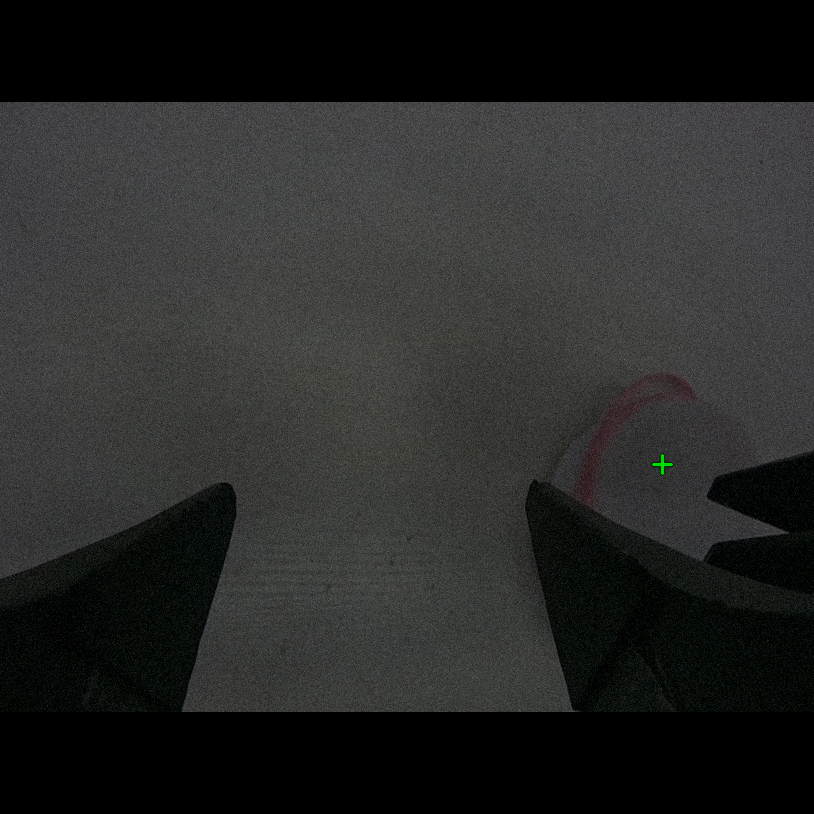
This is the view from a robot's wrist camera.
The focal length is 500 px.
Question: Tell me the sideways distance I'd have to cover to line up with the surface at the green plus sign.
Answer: 190 millimetres right

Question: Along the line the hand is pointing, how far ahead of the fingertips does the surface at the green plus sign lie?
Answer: About 129 millimetres

